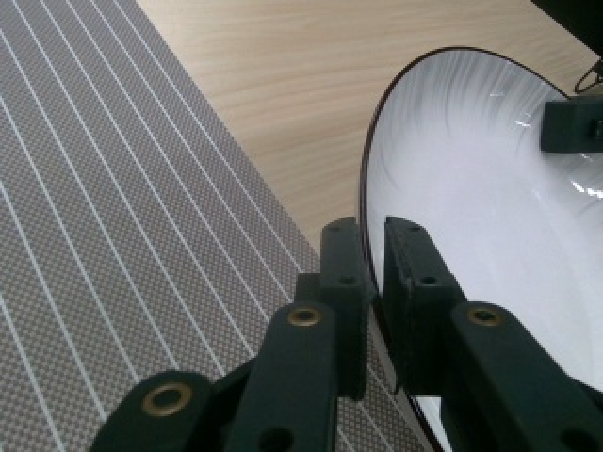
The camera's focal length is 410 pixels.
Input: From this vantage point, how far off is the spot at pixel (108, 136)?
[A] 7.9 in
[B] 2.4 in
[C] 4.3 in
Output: [A]
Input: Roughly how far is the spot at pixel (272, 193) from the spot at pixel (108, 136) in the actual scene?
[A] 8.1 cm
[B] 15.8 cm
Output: [A]
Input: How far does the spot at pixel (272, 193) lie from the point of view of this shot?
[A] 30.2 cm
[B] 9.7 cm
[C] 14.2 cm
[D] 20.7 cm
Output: [D]
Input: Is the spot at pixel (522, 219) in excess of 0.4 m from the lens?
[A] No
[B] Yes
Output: [A]
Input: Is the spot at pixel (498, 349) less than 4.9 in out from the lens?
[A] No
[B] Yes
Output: [B]
